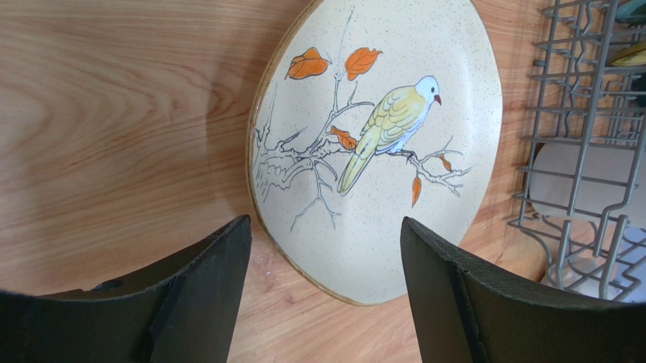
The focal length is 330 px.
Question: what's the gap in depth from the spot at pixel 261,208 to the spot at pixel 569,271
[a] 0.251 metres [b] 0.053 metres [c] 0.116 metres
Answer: [a]

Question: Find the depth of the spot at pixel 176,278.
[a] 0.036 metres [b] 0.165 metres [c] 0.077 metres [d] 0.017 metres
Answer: [c]

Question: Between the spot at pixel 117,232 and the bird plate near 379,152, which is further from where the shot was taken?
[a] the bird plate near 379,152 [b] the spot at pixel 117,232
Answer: [a]

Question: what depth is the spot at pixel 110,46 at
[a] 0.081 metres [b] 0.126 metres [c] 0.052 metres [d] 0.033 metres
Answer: [b]

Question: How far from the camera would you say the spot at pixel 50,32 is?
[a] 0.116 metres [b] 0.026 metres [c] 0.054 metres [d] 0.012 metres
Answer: [a]

